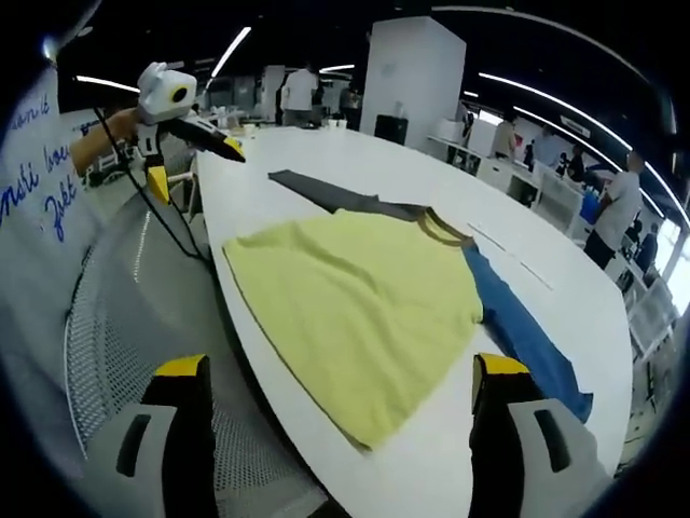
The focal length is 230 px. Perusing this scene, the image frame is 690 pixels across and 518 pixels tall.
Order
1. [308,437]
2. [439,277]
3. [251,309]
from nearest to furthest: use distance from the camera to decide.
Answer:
[308,437], [251,309], [439,277]

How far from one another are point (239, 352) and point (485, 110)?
6.211m

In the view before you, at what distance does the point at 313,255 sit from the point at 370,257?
9.3 centimetres

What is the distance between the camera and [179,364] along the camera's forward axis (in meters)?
0.078

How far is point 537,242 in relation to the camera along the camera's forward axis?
0.530 meters

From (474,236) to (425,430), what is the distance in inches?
18.08

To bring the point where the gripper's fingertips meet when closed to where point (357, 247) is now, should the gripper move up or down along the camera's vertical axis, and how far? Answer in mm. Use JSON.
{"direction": "up", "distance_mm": 76}

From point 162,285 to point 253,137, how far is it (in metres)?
1.241

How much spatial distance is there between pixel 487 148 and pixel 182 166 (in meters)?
2.720

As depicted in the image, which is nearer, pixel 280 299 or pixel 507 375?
pixel 507 375

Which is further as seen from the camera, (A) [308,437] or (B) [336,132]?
(B) [336,132]

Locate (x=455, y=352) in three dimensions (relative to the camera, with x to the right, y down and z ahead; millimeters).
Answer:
(144, 117, 246)

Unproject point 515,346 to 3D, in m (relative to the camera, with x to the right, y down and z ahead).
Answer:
(0.252, 0.126, 0.240)

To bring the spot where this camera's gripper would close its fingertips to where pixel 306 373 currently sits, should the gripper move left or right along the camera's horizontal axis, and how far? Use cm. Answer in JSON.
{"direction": "left", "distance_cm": 4.8}

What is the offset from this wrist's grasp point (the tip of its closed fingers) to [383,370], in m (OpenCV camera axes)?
(0.034, 0.066, 0.098)

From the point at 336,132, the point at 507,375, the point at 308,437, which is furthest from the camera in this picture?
the point at 336,132

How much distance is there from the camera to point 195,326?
0.253 meters

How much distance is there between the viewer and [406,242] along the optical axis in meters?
0.424

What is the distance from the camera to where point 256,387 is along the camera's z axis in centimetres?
21.6

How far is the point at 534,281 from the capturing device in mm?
378

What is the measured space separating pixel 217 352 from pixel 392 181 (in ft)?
2.200

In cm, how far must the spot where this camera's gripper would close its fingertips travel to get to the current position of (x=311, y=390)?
11.6

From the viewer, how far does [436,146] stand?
284.2 cm

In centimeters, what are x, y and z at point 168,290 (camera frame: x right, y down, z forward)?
(-26.7, 4.8, 27.6)

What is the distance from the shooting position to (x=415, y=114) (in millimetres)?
2391

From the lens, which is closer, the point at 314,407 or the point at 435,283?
the point at 314,407

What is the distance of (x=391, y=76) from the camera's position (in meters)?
2.308
